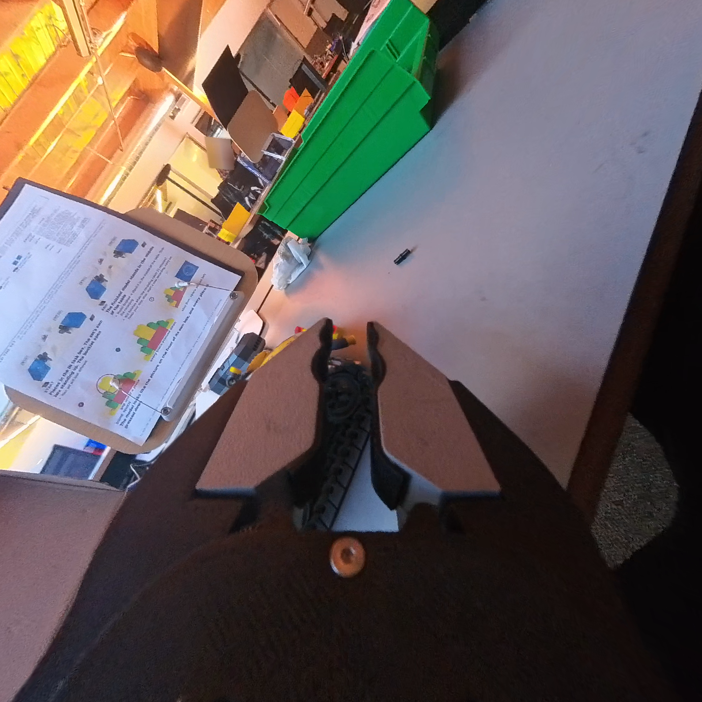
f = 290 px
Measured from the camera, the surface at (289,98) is 4.36 m away.
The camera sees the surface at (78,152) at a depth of 4.75 m.
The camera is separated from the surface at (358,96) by 0.33 m.
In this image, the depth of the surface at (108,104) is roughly 4.82 m.
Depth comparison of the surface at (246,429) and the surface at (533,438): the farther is the surface at (533,438).
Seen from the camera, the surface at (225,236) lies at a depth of 2.06 m.
